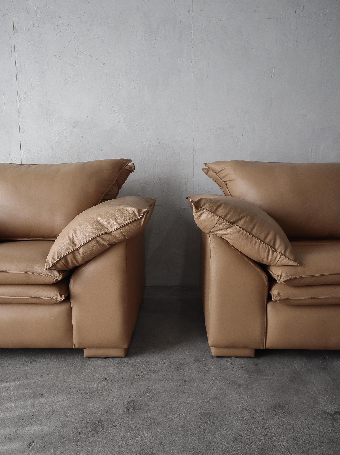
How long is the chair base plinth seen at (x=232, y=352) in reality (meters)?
Roughly 0.18 m.
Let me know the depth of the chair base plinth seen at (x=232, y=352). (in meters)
Roughly 1.57 m.
